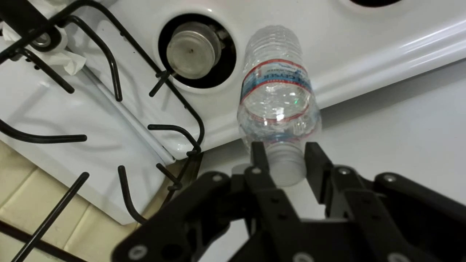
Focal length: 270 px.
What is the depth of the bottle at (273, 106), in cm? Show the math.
Physical size ≈ 6.0 cm
Opposite edges: (237, 118), (313, 95)
Size in the image = √((313 - 237)² + (118 - 95)²) = 79 px
Depth = focal length × physical size / size in the image = 270 × 6.0 / 79 = 20.5 cm
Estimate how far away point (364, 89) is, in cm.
33.2
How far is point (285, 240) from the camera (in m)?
0.075
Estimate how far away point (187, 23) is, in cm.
32.2
